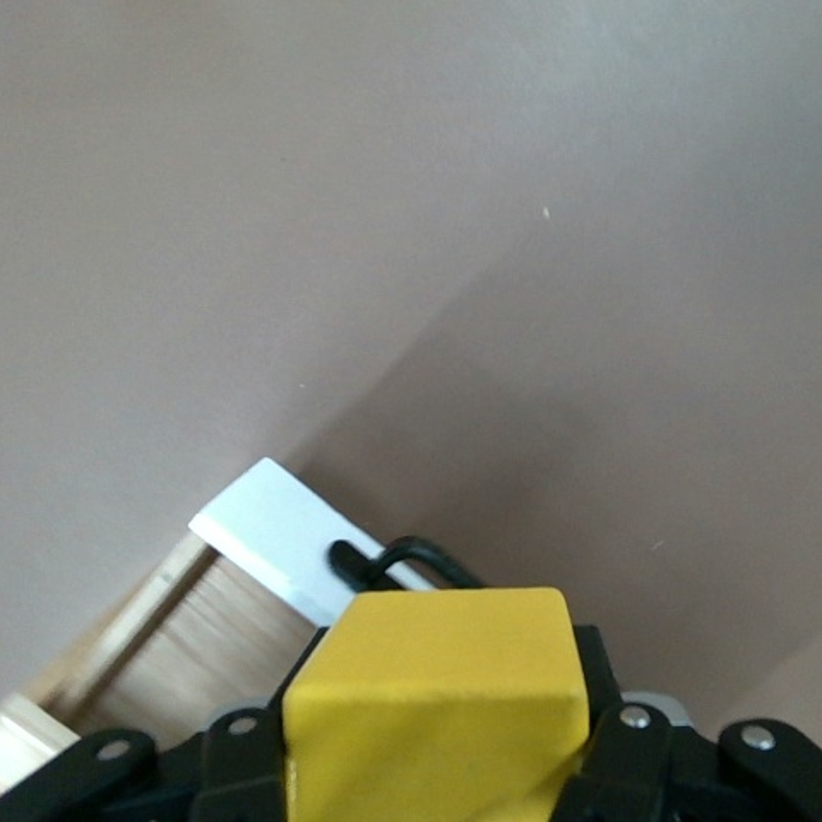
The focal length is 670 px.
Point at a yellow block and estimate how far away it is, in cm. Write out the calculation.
Pixel: (437, 709)
Edge pixels: (285, 705), (586, 705)
Size in the image = 586 − 285 = 301 px
Physical size ≈ 4.9 cm
Distance = focal length × physical size ÷ size in the image = 670 × 4.9 ÷ 301 = 10.9 cm
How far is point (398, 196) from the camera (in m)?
0.42
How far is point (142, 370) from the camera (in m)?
0.45
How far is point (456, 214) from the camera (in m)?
0.42
